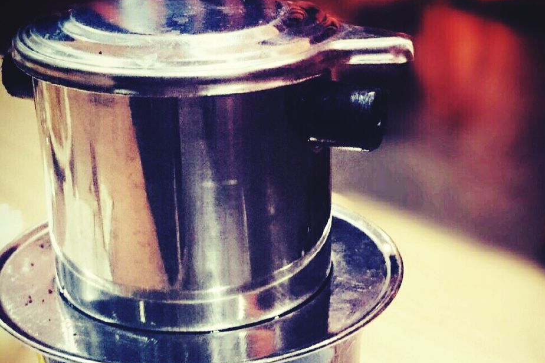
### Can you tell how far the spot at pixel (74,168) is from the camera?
25.9 cm.

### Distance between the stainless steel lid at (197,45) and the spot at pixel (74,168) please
4.0 cm.

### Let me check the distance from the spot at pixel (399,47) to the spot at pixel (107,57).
6.7 cm.

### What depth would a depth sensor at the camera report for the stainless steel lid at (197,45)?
25.0 cm.

